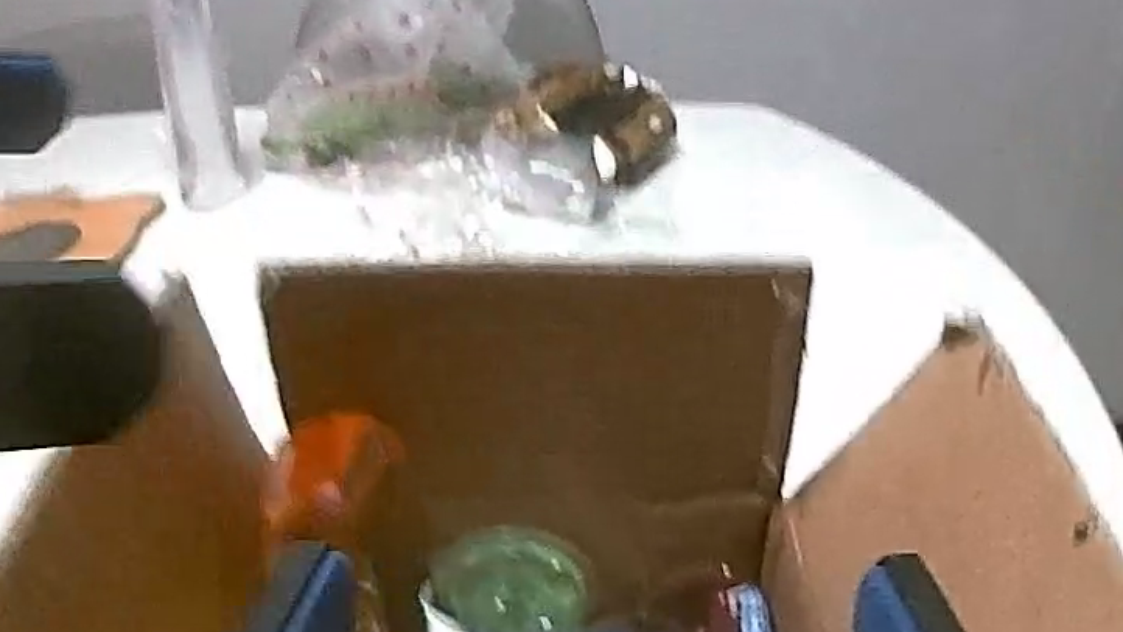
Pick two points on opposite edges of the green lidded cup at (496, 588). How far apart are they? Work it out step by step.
True span ≈ 4.7 cm
Endpoints: (428, 588), (590, 588)
Apparent span = 590 − 428 = 162 px
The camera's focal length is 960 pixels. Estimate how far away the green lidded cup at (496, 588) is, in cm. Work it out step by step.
Distance from the camera = focal length × true span / apparent span = 960 × 4.7 / 162 = 27.9 cm
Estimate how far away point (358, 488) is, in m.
0.225
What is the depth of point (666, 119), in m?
0.750
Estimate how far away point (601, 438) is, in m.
0.244
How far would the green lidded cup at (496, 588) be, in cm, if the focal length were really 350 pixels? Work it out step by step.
Distance from the camera = focal length × true span / apparent span = 350 × 4.7 / 162 = 10.2 cm
